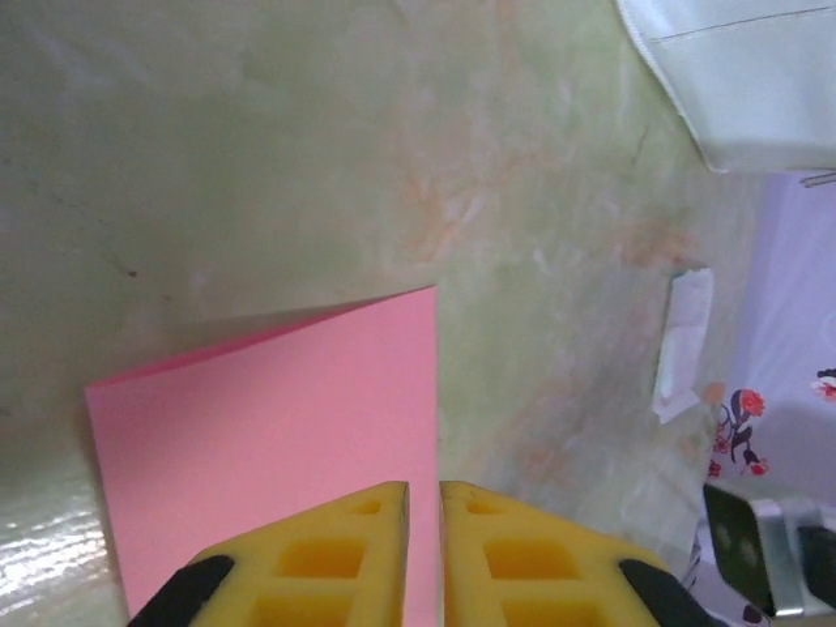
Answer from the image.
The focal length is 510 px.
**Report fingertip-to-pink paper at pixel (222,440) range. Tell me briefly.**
Around 5.0 centimeters to the pink paper.

